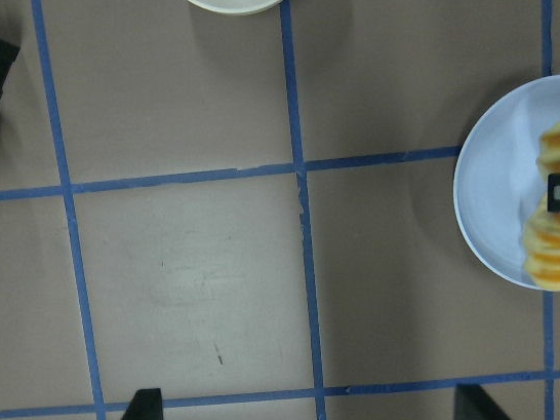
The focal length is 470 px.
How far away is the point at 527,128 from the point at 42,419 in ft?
1.931

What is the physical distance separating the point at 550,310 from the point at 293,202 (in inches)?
11.21

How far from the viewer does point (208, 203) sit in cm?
47.9

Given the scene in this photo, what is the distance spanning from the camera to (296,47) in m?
0.461

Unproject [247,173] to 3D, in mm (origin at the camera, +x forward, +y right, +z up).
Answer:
(476, -32, 37)

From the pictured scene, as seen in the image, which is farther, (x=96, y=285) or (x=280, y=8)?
(x=96, y=285)

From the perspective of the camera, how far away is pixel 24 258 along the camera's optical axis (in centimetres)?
48.8

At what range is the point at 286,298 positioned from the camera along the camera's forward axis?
0.489m

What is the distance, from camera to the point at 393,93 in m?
0.465

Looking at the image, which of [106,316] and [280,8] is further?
[106,316]

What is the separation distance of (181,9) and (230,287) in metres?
0.277

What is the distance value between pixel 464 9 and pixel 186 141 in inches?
11.56

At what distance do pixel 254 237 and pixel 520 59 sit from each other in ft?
1.014

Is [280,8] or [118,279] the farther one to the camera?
[118,279]

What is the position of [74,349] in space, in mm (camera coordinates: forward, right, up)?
(499, -220, -149)

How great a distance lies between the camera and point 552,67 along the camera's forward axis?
462mm

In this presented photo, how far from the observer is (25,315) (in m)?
0.495

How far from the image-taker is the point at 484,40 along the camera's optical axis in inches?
18.09

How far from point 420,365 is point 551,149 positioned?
0.246 metres

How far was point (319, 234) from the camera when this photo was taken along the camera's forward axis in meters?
0.481

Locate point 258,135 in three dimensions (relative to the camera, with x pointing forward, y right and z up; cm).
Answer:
(47.1, -2.1, 7.4)
